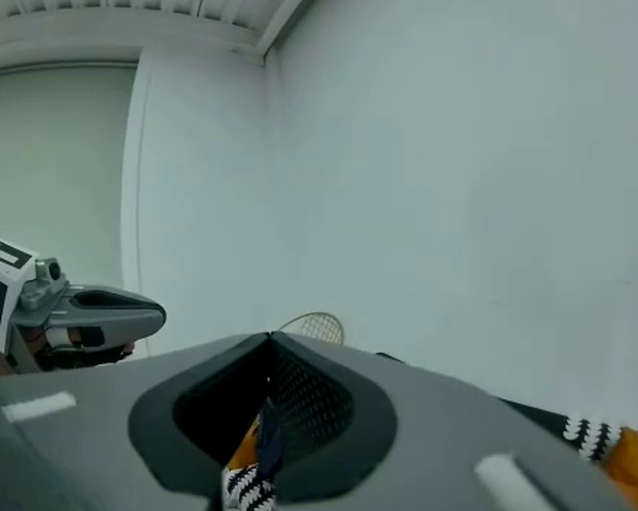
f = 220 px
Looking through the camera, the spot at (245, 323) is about 1519 mm away.
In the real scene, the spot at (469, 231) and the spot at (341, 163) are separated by 673 mm, point to point.
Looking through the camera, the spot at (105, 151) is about 984 mm away.
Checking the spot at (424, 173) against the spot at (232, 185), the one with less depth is the spot at (424, 173).
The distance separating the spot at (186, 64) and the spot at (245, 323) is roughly 2005 mm.
